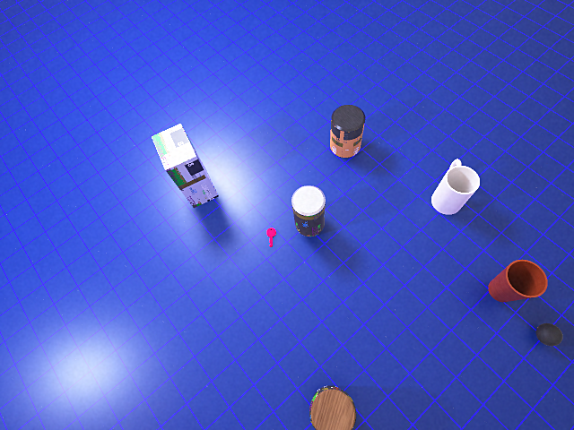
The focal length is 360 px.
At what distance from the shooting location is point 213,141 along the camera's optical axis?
91.9cm

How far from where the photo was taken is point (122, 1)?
1.184 meters

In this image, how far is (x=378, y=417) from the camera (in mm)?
640

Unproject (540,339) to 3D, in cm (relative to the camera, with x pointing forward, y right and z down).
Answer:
(65.0, 46.1, 22.6)

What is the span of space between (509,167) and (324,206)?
1.530ft

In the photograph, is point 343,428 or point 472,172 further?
point 472,172

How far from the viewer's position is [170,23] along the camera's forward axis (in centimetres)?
111.8

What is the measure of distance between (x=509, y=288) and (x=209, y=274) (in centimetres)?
57.7

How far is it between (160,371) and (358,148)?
2.107ft

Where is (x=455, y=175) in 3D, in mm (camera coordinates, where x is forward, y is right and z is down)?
(751, 353, -84)

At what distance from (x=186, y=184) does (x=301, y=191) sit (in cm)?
24.9

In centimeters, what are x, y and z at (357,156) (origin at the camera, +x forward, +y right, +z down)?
(86.5, 17.0, -14.2)

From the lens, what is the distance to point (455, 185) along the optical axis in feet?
2.576

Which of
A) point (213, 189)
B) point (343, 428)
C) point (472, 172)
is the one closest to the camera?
point (343, 428)

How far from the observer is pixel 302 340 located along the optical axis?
2.306 ft

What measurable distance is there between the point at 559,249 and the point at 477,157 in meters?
0.257

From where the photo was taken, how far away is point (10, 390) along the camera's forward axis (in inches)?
27.97

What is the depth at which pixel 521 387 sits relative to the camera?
2.100ft

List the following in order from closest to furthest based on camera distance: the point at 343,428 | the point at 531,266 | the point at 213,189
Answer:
the point at 343,428, the point at 531,266, the point at 213,189

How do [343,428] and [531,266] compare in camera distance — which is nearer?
[343,428]

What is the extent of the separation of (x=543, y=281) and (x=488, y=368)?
18.6cm

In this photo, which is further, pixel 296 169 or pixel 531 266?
pixel 296 169

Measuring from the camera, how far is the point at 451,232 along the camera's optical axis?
76.8 centimetres
